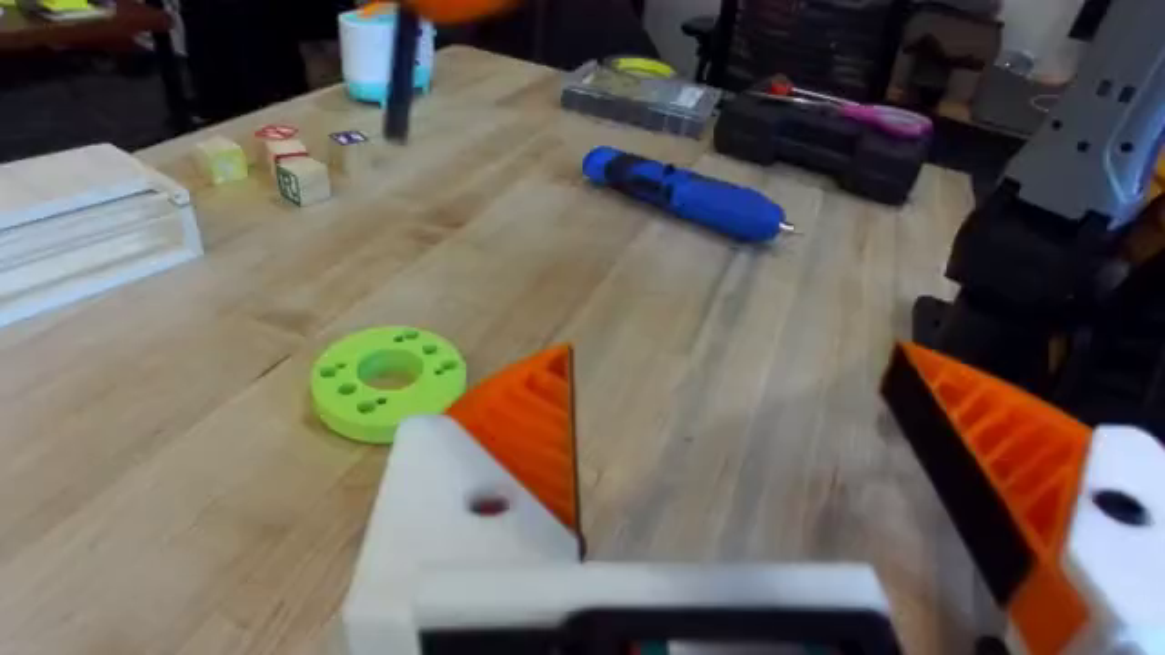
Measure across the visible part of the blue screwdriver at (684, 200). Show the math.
Actual span ≈ 4.6 cm
Endpoints: (679, 218), (693, 171)
Span in pixels = √((693 - 679)² + (218 - 171)²) = 49 px
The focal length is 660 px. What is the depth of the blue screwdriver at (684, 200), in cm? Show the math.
Depth = focal length · actual span / span in pixels = 660 · 4.6 / 49 = 62.0 cm
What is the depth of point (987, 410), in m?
0.164
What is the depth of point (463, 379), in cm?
39.5
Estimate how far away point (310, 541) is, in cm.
31.7
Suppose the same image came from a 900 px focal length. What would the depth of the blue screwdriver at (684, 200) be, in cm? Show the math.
Depth = focal length · actual span / span in pixels = 900 · 4.6 / 49 = 84.5 cm
